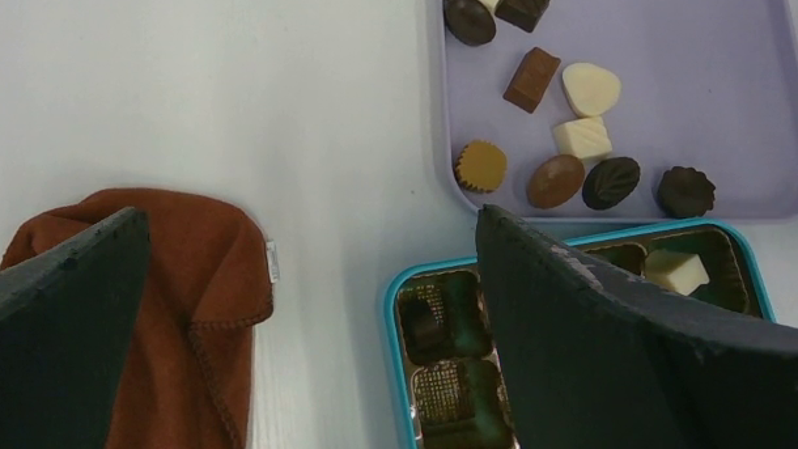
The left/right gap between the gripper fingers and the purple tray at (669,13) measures 9 inches right.
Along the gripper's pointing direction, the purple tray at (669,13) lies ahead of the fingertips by 8 inches.
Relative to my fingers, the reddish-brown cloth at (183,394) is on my left.
